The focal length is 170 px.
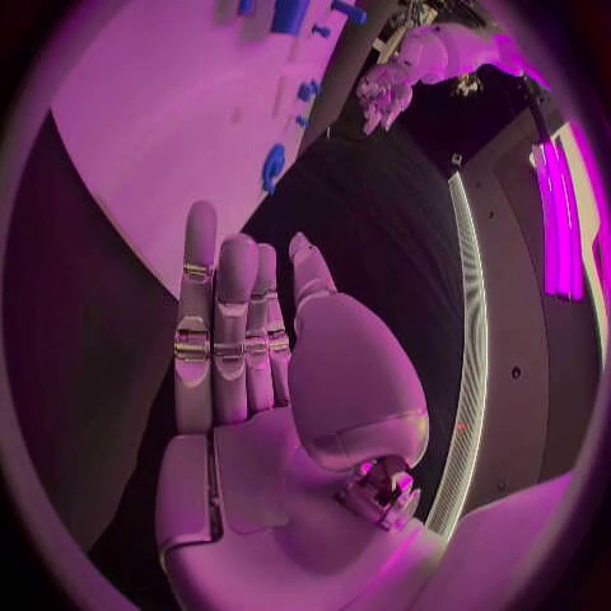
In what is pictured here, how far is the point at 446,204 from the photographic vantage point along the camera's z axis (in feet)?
5.307

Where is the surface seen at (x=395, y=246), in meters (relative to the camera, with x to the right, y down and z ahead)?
(0.609, -0.307, 1.002)

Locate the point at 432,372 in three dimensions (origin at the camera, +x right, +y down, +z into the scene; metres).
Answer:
(0.902, 0.372, 0.957)

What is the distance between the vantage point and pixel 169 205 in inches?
4.61

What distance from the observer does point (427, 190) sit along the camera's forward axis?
4.660 ft

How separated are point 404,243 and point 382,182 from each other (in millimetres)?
417

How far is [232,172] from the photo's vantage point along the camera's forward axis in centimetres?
18.9

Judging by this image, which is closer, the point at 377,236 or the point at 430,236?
the point at 377,236

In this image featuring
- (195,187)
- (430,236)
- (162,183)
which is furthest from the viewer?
(430,236)

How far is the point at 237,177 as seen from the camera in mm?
208

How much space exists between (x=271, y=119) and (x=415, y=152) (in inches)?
95.20

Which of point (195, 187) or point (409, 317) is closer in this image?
point (195, 187)

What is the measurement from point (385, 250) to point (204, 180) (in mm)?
1028

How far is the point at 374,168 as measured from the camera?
1100 mm

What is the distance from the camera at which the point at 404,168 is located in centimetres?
130.5

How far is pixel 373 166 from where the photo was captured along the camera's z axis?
1093 mm

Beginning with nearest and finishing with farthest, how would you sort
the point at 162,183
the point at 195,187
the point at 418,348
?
the point at 162,183 → the point at 195,187 → the point at 418,348

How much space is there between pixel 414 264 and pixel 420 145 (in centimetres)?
195.8

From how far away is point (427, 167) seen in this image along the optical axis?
1604 millimetres

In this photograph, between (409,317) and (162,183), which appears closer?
(162,183)

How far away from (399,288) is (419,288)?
0.240 m

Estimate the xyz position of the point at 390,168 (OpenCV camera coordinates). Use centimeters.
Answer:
(76.3, -94.3, 119.2)

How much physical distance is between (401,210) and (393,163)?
0.484 m
